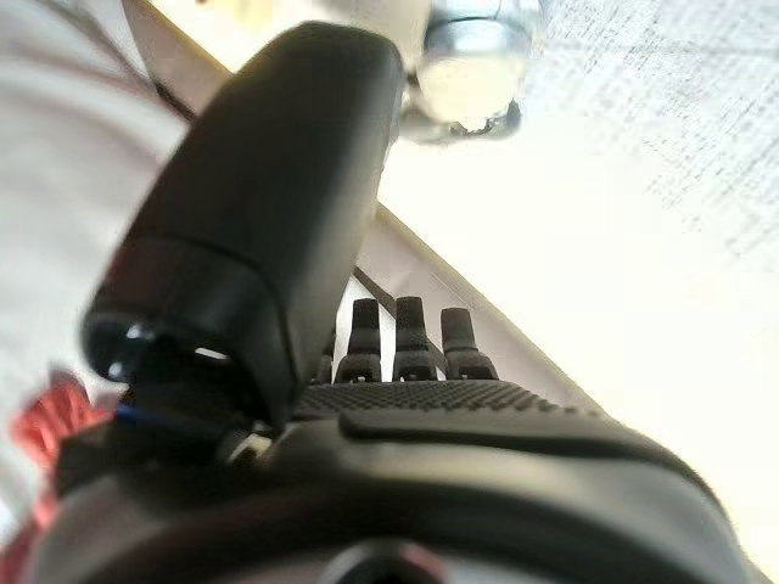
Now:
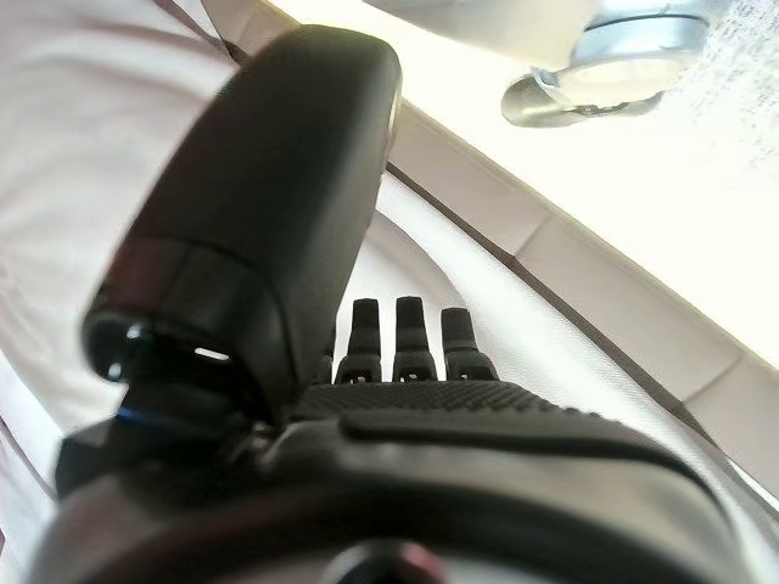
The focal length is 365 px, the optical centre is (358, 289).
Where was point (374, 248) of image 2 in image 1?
hidden
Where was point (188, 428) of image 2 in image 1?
on the gripper
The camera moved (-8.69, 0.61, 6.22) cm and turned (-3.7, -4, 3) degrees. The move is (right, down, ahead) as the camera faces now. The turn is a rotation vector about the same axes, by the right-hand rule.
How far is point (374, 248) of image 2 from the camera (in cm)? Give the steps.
Match in image 1: hidden, so can't triangulate
Estimated depth: about 36.9 cm
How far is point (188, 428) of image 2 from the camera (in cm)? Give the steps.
Match in image 1: it moves with the camera, so can't triangulate
Estimated depth: about 5.4 cm
